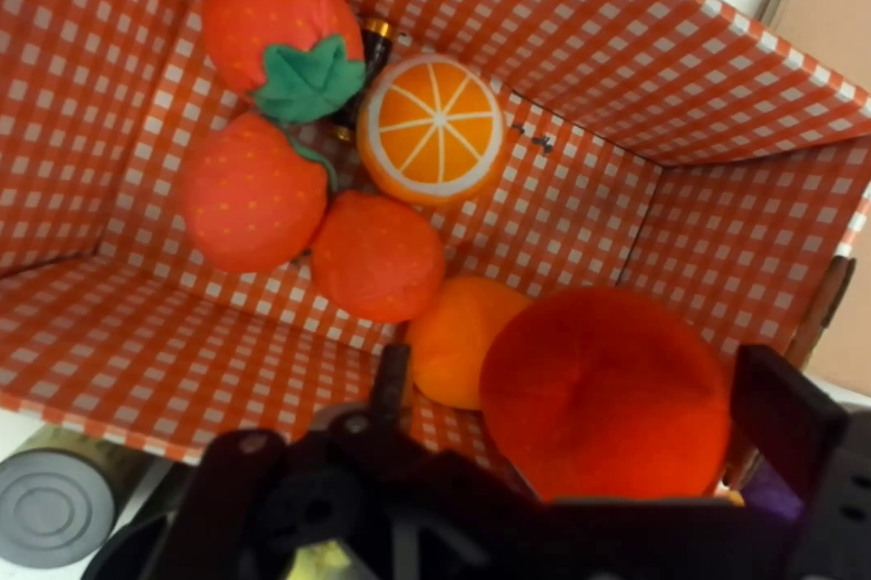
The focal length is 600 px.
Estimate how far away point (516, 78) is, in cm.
24.4
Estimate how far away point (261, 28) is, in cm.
18.6
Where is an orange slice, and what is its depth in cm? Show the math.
Position in the image: (432, 126)
Edge pixels: (416, 56), (444, 202)
Size in pixels = √((444 − 416)² + (202 − 56)²) = 149 px
True size ≈ 5.2 cm
Depth = focal length × true size / size in pixels = 600 × 5.2 / 149 = 20.9 cm
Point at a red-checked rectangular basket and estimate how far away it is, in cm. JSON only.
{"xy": [692, 199], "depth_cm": 25.2}
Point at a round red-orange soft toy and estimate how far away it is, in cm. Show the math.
Position in the image: (251, 187)
Edge pixels: (193, 153), (305, 247)
Size in pixels = √((305 − 193)² + (247 − 153)²) = 146 px
True size ≈ 4.7 cm
Depth = focal length × true size / size in pixels = 600 × 4.7 / 146 = 19.3 cm
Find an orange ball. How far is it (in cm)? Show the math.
Position in the image: (450, 336)
Edge pixels: (429, 397), (485, 279)
Size in pixels = √((485 − 429)² + (397 − 279)²) = 131 px
True size ≈ 5.2 cm
Depth = focal length × true size / size in pixels = 600 × 5.2 / 131 = 23.8 cm
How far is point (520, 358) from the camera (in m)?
0.185
